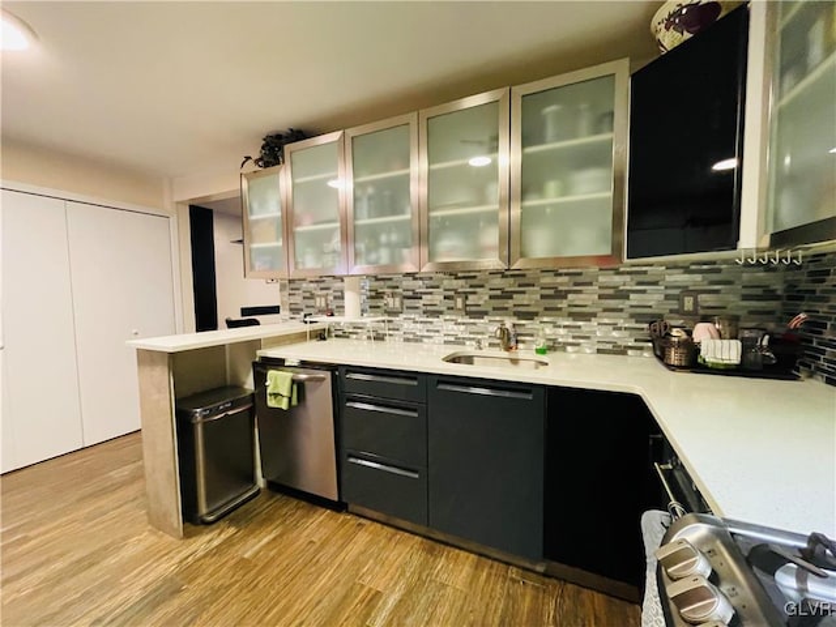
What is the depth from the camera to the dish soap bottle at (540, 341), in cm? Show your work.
Edges: (540, 327), (540, 355)
True span across the view ~ 16.5 cm
Apparent span = 355 - 327 = 28 px
Focal length ~ 340 px
Distance = focal length * true span / apparent span = 340 * 16.5 / 28 = 200.4 cm
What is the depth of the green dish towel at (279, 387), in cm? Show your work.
Edges: (281, 370), (281, 409)
True span across the view ~ 22.6 cm
Apparent span = 409 - 370 = 39 px
Distance = focal length * true span / apparent span = 340 * 22.6 / 39 = 197.0 cm
